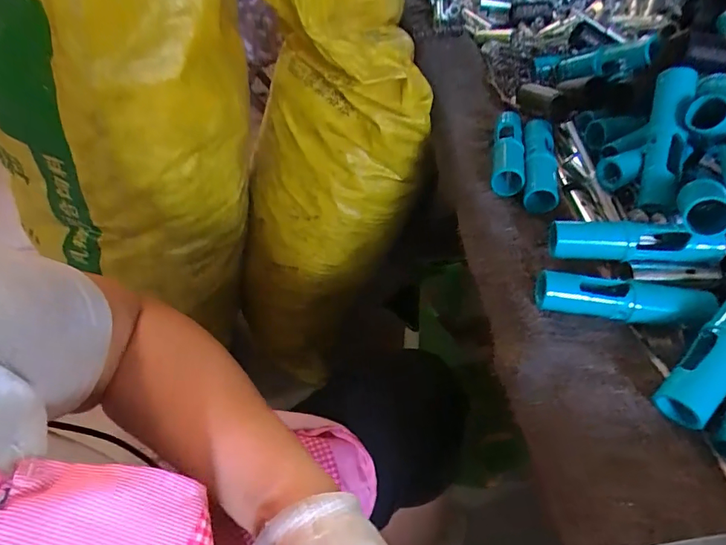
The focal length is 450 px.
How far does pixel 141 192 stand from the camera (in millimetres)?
561

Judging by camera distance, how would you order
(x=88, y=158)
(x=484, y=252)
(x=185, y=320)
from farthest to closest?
(x=88, y=158), (x=484, y=252), (x=185, y=320)

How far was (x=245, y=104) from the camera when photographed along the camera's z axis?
0.66m

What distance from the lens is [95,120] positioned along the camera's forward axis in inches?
19.30

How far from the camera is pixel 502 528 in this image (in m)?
0.77

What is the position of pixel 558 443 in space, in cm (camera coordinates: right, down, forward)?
(12.7, 11.1, 29.3)

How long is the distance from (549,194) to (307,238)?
1.322 feet

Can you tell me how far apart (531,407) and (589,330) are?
0.07 m

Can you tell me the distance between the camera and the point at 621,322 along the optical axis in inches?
13.17

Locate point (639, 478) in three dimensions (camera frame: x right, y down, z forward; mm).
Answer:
(164, 122, 269)

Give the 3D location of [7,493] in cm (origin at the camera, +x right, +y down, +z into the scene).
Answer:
(-13.4, 8.4, 17.1)

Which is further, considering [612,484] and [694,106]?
[694,106]

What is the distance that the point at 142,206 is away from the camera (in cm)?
58.0

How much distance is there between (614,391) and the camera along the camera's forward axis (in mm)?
303

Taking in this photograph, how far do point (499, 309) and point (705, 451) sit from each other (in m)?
0.16

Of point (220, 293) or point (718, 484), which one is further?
point (220, 293)

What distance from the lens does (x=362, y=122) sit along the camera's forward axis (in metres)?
0.61

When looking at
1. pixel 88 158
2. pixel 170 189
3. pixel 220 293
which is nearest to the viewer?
pixel 88 158

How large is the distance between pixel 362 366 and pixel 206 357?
0.942 ft

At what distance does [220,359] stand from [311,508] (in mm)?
132

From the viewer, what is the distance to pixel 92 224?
0.60 m

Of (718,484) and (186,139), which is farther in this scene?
(186,139)

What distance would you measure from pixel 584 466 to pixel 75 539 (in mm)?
270
